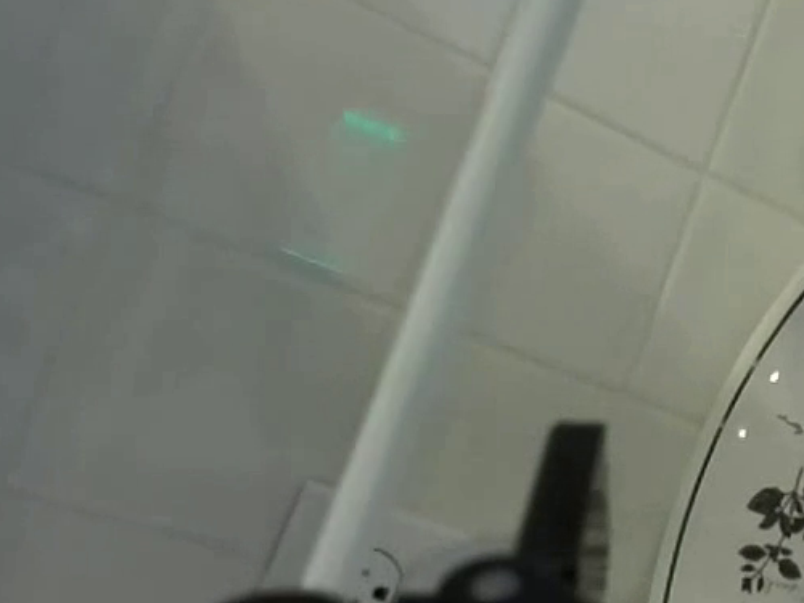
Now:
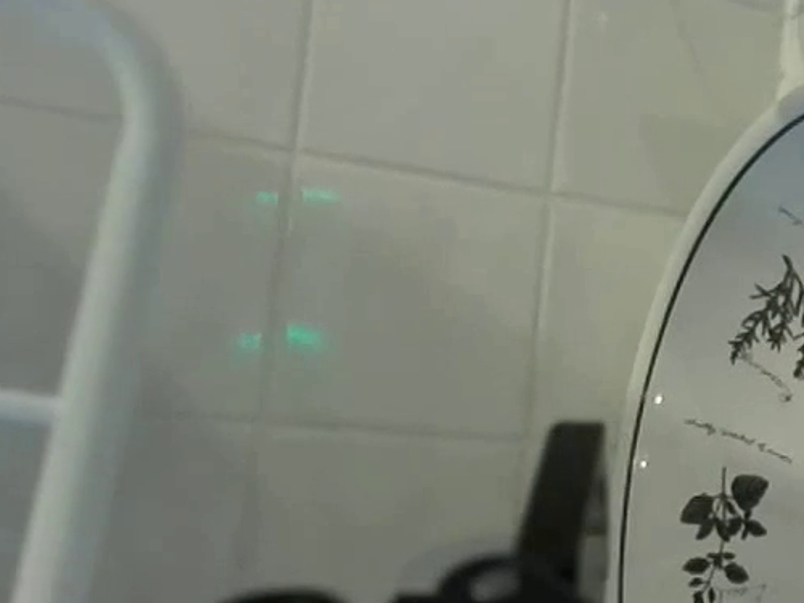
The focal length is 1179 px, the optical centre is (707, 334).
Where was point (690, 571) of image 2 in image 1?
[745, 556]
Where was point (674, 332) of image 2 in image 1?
[792, 328]
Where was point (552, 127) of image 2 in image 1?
[724, 111]
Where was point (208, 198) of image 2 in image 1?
[408, 87]
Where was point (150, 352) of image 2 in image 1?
[318, 215]
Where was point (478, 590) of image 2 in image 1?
on the gripper
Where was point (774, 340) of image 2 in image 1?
out of view
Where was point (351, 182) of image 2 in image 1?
[536, 110]
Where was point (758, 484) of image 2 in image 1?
out of view
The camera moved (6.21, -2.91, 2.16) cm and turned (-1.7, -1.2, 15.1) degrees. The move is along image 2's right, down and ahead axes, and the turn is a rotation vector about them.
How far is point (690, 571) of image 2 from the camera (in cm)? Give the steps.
Match in image 1: (745, 556)
Lens distortion: small
Without the rotation = (745, 556) rotated by (1.7, 1.2, -15.1) degrees = (821, 500)
Shift in x = 821 - 690 = 131 px
Pixels from centre = 821 - 707 = 114 px
Depth = (focal length * move right - pixels from centre * move ahead) / shift = (1179 * 6.21 - 114 * 2.16) / 131 = (7321.59 - 246.24) / 131 = 7075.35 / 131 = 54.0 cm
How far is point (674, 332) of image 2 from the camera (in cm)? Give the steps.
Match in image 1: (792, 328)
Lens distortion: small
Without the rotation = (792, 328) rotated by (1.7, 1.2, -15.1) degrees = (808, 268)
Shift in x = 808 - 674 = 134 px
Pixels from centre = 808 - 707 = 101 px
Depth = (focal length * move right - pixels from centre * move ahead) / shift = (1179 * 6.21 - 101 * 2.16) / 134 = (7321.59 - 218.16) / 134 = 7103.43 / 134 = 53.0 cm
